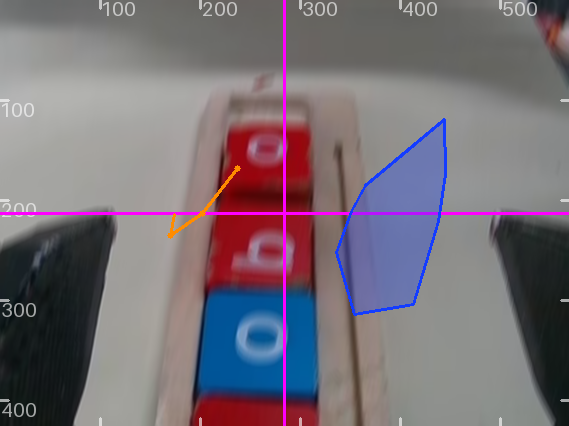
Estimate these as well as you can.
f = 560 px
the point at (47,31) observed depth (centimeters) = 26.2
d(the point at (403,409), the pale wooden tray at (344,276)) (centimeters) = 4.2
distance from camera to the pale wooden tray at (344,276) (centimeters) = 17.4
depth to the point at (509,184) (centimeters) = 20.9
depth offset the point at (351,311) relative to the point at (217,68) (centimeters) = -8.2
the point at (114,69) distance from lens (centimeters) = 24.4
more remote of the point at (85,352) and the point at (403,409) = point at (403,409)
